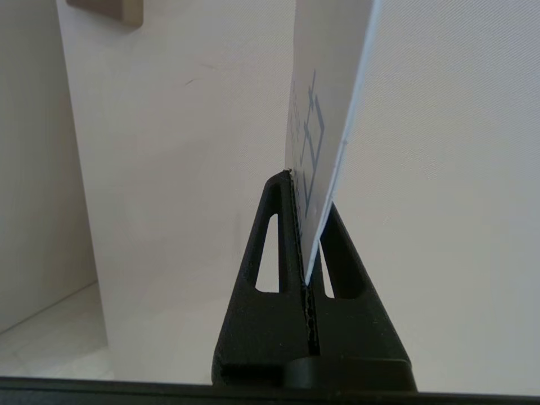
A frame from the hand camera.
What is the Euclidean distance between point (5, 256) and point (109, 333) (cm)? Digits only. 34
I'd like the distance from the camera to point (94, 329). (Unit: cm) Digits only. 94
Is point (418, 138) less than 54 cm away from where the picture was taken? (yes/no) Yes
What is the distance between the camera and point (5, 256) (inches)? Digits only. 31
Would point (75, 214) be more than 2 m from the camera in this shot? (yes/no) No
